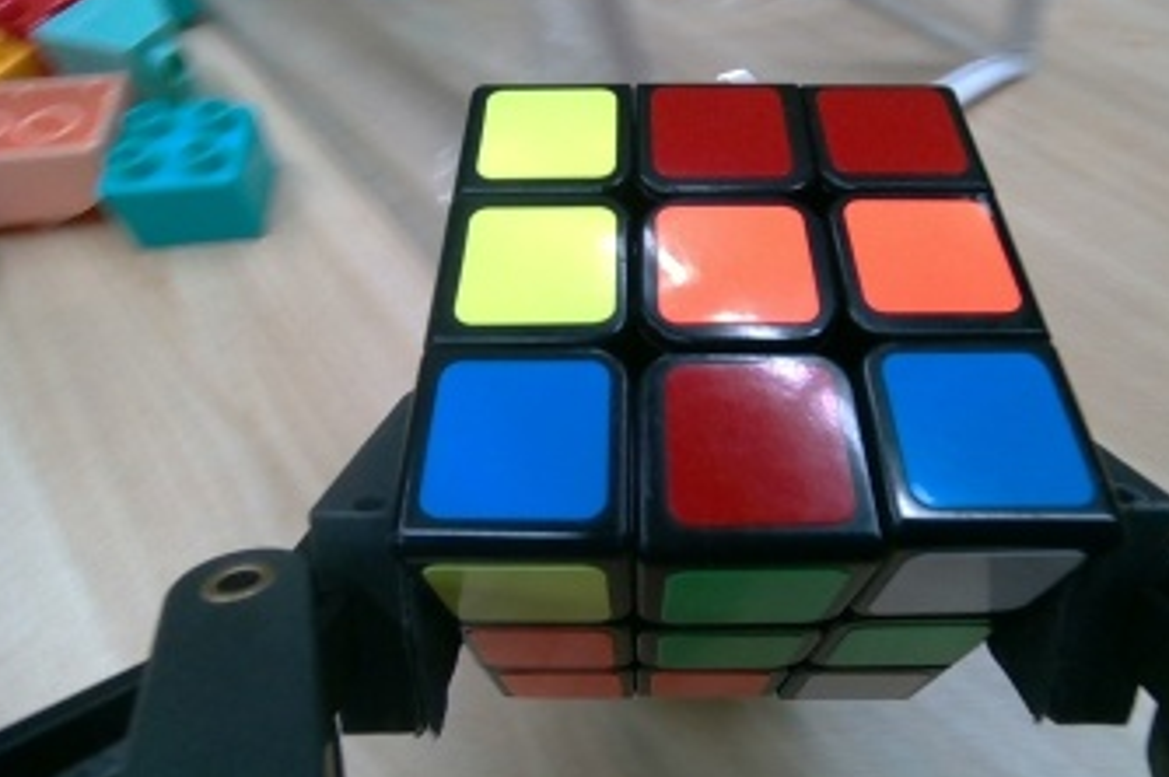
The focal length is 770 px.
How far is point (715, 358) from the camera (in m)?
0.067
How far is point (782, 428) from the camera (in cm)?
6.3
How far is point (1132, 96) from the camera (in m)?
0.243
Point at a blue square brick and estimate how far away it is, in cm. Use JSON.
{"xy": [187, 173], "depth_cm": 18.3}
